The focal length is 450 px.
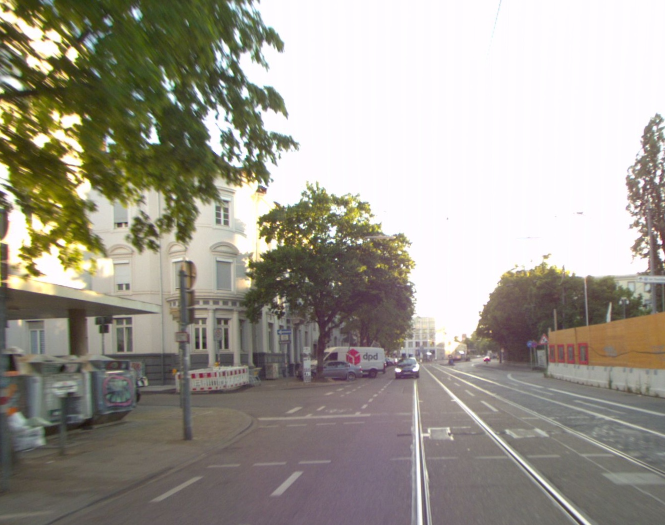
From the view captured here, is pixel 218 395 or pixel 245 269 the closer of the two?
pixel 218 395

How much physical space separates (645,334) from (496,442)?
11.4m

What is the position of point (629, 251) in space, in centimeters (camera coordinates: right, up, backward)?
(2847, 143, -4062)

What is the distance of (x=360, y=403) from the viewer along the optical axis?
15587mm

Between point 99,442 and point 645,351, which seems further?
point 645,351

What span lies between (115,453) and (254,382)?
70.2 feet

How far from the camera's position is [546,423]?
9607 millimetres

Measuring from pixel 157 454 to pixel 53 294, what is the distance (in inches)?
237

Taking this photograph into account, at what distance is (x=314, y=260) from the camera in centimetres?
2716

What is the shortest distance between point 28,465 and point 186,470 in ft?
8.06

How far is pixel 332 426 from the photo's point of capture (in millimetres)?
10945

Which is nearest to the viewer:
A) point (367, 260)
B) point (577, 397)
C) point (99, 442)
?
point (99, 442)

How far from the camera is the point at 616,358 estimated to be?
17.7 m

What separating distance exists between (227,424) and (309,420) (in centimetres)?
213

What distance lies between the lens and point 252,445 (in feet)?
30.4

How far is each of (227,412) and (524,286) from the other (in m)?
57.6

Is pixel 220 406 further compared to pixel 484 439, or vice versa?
pixel 220 406

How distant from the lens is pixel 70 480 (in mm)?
6792

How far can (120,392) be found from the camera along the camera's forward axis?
11.1 m

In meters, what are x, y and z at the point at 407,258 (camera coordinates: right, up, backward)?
(4.92, 0.27, -29.01)

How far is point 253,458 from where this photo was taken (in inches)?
311

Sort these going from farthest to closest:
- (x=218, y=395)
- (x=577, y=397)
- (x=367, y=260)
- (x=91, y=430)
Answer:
(x=367, y=260)
(x=218, y=395)
(x=577, y=397)
(x=91, y=430)

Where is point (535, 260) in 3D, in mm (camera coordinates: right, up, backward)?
(25765, 528, -55333)
